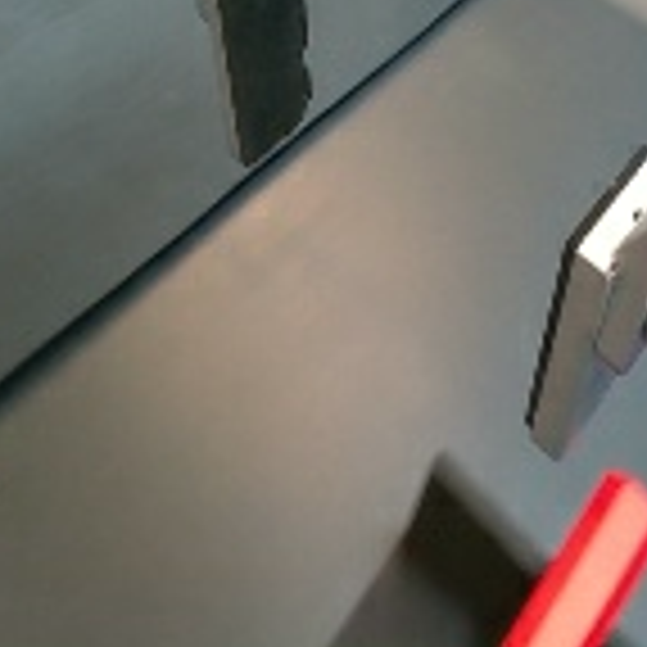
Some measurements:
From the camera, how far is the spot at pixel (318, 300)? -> 33.4 centimetres.
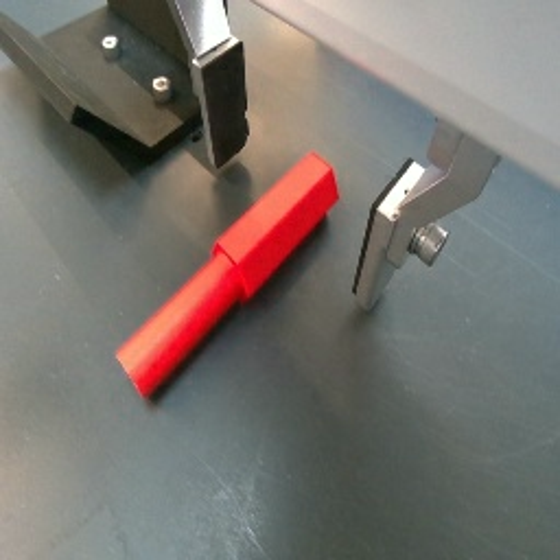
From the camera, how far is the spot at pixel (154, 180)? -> 16.9 centimetres.
